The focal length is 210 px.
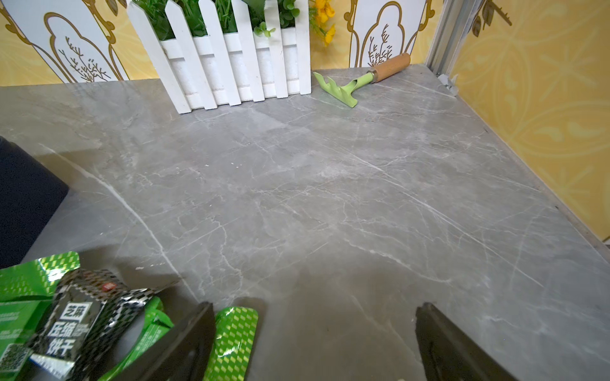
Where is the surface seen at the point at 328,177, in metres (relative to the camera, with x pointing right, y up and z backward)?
(0.021, 0.014, -0.235)

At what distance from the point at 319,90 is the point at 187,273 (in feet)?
1.015

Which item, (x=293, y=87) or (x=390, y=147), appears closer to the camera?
(x=390, y=147)

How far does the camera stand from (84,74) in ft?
1.336

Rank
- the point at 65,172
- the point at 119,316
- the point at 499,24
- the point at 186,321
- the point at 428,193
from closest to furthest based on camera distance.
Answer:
the point at 186,321
the point at 119,316
the point at 428,193
the point at 65,172
the point at 499,24

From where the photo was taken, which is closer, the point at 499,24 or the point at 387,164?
the point at 387,164

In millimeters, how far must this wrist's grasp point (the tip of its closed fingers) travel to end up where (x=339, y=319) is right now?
69

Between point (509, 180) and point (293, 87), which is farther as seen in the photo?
point (293, 87)

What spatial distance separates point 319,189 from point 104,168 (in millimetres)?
252

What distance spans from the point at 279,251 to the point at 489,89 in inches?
15.59

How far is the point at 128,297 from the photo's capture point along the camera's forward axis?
14.0cm

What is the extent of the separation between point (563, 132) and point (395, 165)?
0.664 feet

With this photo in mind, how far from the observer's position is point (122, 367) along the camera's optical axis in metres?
0.125

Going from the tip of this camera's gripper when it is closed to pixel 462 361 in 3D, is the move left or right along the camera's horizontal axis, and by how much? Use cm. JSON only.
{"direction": "right", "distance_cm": 4.6}

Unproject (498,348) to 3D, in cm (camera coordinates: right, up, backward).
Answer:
(12.4, -9.7, -14.0)

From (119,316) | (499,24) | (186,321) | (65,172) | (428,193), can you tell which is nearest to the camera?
(186,321)

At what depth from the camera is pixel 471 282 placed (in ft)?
0.546

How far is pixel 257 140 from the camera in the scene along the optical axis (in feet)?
0.910

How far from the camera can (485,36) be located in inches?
13.34

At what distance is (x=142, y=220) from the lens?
204 millimetres

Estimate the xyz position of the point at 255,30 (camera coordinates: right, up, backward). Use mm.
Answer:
(-68, 187, -267)

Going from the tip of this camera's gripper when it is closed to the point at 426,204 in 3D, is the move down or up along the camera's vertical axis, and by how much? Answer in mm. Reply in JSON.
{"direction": "up", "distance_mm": 39}

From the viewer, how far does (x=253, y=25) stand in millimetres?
269

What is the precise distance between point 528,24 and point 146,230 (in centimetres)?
50.5

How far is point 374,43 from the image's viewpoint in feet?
1.324

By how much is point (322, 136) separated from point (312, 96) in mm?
99

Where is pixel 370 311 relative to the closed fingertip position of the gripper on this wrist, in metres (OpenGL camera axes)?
(0.043, -0.030, -0.059)
